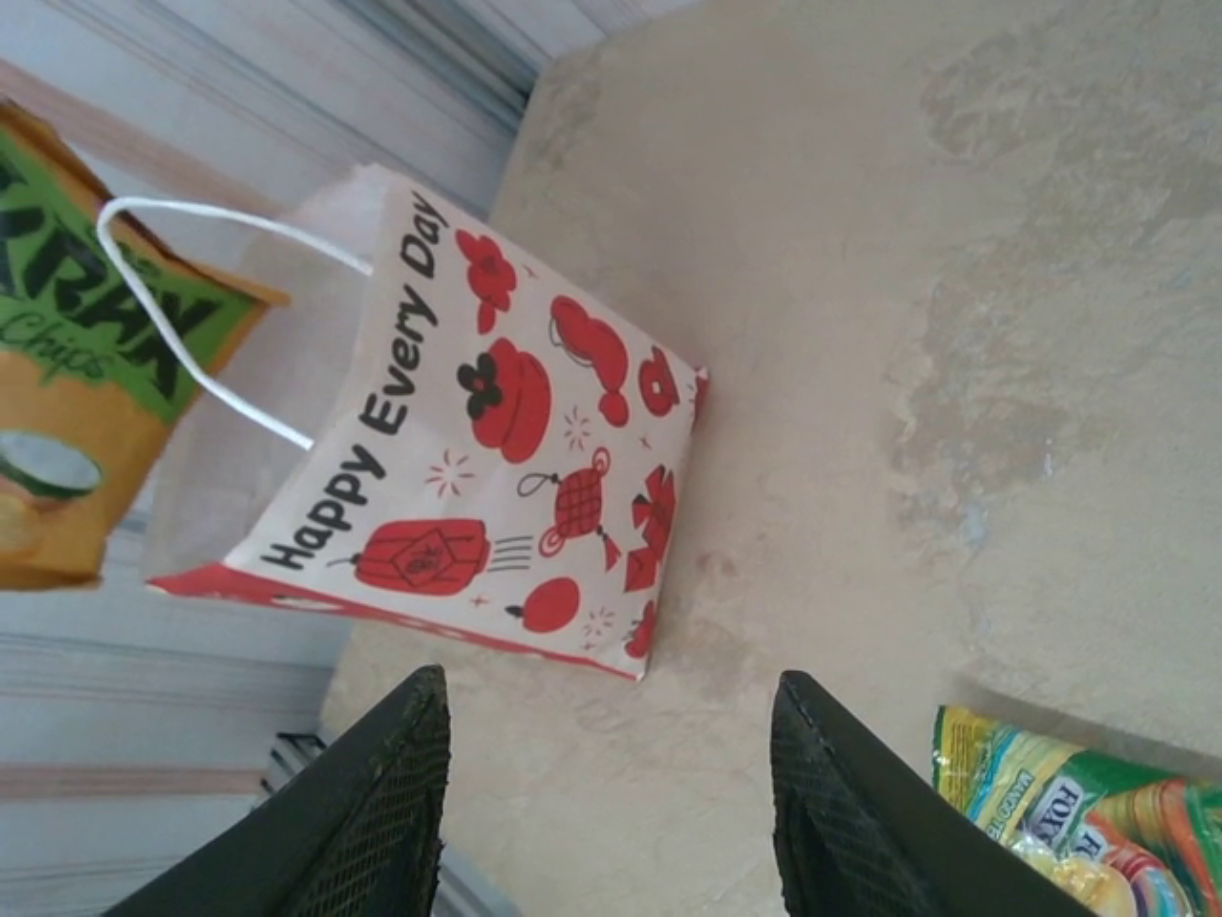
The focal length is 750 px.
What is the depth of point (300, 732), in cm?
77.6
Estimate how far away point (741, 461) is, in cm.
46.6
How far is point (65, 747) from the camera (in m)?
0.639
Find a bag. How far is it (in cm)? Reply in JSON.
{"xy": [482, 495], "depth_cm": 34.0}
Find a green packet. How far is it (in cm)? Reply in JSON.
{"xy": [1075, 803], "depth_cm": 27.9}
